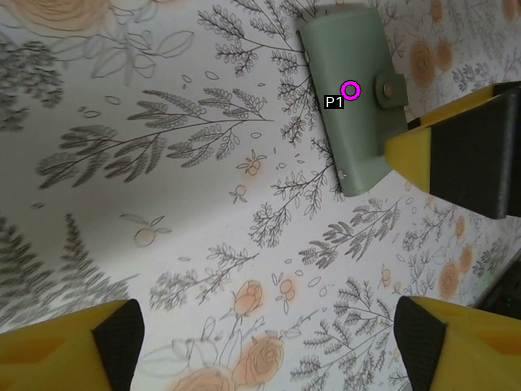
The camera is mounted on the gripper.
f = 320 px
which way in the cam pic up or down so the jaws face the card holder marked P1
Up.
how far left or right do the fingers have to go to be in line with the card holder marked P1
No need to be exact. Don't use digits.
Right fifty millimetres.
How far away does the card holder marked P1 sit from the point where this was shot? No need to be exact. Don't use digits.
One hundred ninety millimetres.
